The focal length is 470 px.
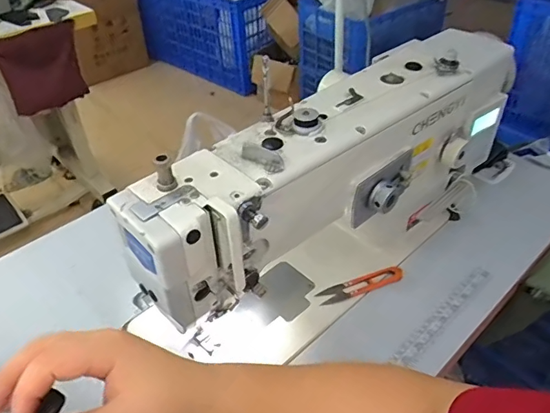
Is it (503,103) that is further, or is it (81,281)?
(503,103)

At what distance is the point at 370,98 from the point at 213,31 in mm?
2162

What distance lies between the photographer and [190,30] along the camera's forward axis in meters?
2.583

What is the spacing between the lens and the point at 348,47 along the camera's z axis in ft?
5.593

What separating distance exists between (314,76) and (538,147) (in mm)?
1473

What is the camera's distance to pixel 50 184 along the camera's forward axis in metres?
1.949

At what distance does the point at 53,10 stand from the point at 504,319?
141.4cm

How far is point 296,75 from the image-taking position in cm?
223.2

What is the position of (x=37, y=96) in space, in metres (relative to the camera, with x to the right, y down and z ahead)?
(-0.728, -0.338, 1.437)

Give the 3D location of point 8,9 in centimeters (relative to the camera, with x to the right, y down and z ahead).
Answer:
(-79.5, -58.7, 139.3)

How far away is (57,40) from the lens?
1.395 m

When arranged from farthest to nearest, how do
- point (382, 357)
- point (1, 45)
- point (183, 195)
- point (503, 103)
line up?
point (1, 45), point (503, 103), point (382, 357), point (183, 195)

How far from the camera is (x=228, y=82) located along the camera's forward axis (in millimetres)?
2774

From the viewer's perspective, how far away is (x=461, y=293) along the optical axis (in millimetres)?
606

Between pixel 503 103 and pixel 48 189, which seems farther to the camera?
pixel 48 189

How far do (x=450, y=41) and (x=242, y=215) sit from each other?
17.76 inches

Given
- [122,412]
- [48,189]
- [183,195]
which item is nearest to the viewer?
[122,412]

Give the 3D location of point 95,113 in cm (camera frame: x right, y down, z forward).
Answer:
(-80.5, -41.8, 209.5)

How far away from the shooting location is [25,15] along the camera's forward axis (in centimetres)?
138.8

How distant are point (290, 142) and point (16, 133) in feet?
4.317

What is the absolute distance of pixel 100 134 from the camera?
210.6 centimetres

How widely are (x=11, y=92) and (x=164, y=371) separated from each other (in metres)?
1.388

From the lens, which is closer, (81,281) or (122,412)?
(122,412)
